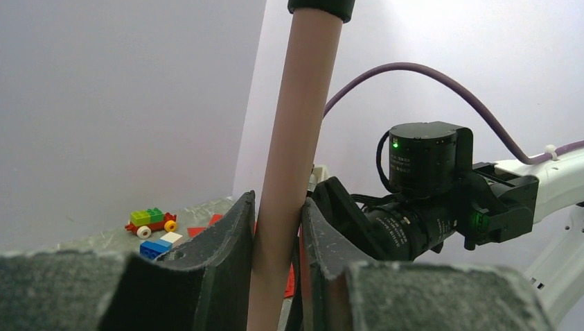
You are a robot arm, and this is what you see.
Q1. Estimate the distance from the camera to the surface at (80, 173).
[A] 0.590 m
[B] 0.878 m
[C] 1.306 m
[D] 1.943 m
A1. A

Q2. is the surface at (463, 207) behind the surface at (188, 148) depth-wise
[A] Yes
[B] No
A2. B

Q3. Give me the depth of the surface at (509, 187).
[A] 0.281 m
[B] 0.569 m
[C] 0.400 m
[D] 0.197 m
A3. A

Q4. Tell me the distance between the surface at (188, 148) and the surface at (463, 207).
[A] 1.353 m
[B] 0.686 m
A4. B

